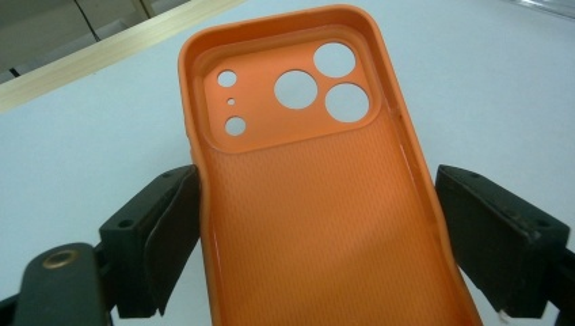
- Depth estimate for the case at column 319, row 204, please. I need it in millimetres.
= 88
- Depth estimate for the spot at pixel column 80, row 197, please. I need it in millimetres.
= 197
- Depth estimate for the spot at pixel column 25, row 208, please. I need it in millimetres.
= 197
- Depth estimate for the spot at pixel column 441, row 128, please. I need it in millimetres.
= 201
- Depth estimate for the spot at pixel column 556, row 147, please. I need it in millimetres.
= 184
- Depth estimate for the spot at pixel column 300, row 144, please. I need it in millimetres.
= 94
